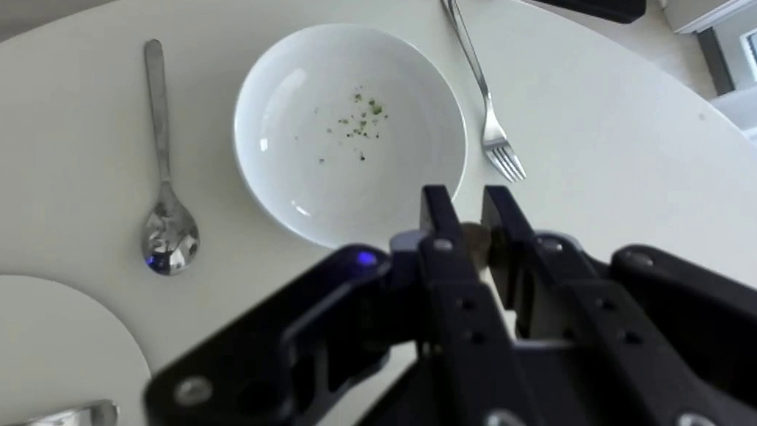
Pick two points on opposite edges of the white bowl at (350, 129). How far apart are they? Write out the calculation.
Actual size ≈ 17.5 cm
Edges: (264, 207), (429, 62)
Apparent size = √((429 - 264)² + (207 - 62)²) = 220 px
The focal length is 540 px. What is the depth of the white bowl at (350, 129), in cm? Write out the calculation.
Depth = focal length × actual size / apparent size = 540 × 17.5 / 220 = 43.0 cm
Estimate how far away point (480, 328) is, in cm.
9.1
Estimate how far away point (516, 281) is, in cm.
13.4
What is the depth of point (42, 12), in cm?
108.4
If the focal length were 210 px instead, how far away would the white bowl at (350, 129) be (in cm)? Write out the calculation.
Depth = focal length × actual size / apparent size = 210 × 17.5 / 220 = 16.7 cm
